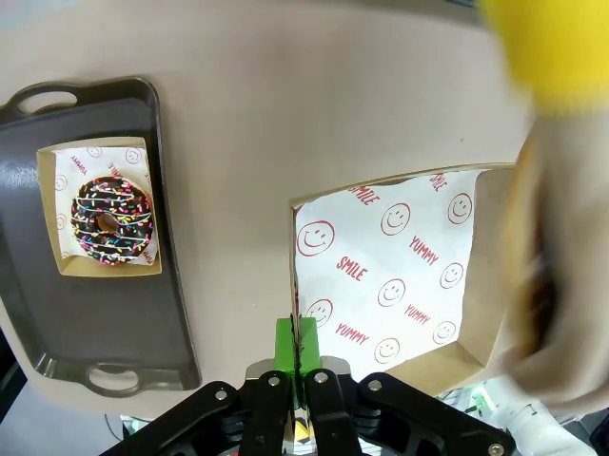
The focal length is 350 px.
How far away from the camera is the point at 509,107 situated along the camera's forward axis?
1.169 feet

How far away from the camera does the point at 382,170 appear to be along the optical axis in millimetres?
368

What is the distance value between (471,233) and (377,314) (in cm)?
7.4

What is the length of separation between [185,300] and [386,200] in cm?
31.6

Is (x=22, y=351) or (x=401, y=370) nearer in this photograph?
(x=401, y=370)

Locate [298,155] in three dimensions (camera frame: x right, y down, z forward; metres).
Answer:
(-0.006, -0.080, 0.352)

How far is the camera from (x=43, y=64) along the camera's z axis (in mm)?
274

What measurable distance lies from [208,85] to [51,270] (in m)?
0.305

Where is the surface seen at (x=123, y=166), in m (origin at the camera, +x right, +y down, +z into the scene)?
(-0.189, -0.069, 0.322)

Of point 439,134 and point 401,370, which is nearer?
point 401,370

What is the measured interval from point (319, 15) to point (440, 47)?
139 mm

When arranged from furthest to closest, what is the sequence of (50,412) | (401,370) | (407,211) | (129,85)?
(50,412) > (129,85) > (401,370) > (407,211)

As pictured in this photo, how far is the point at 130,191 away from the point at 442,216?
0.915ft

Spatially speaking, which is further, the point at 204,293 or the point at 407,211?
the point at 204,293

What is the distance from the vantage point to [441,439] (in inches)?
2.80

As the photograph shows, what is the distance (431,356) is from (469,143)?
271 millimetres

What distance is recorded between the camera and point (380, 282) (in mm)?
174

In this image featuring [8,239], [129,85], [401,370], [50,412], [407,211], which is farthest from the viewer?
[50,412]

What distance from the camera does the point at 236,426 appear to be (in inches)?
3.60

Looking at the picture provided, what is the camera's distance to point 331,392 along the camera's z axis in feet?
0.302

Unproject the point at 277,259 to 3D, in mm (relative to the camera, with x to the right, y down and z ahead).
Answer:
(-30, 31, 390)

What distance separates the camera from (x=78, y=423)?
1.396m

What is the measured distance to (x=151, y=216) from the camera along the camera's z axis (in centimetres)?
32.1
